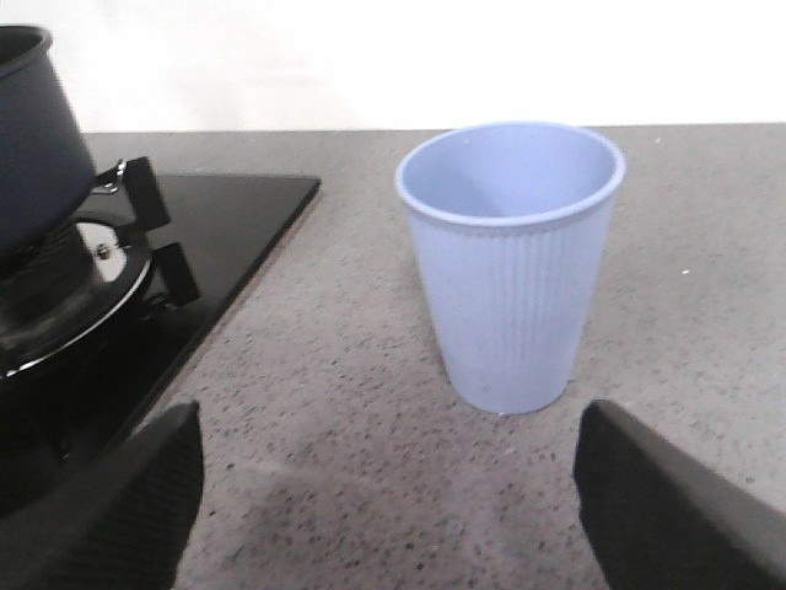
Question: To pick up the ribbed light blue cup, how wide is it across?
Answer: The ribbed light blue cup has a width of 7.0 centimetres.

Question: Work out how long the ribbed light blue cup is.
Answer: Based on the photo, the length of the ribbed light blue cup is estimated at 12.0 centimetres.

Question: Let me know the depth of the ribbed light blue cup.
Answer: Looking through the camera, the ribbed light blue cup is about 27.0 centimetres away.

